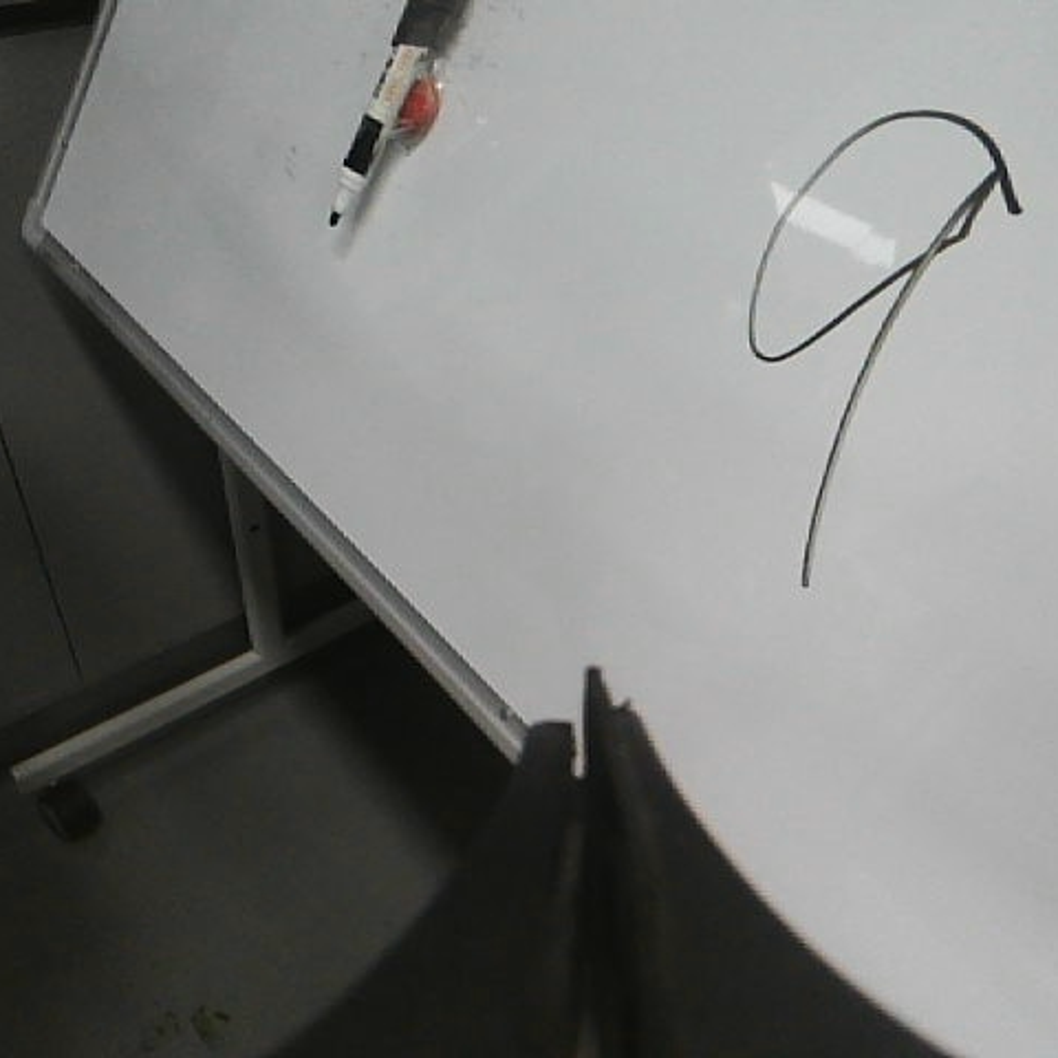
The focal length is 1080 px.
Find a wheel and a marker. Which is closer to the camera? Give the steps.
Wheel: at (71, 810), depth ≈ 118.9 cm
Marker: at (413, 45), depth ≈ 52.9 cm
Compare the depths: 52.9 < 118.9
Closer: marker
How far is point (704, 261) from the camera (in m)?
0.448
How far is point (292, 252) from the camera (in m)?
0.615
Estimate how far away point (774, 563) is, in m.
0.417
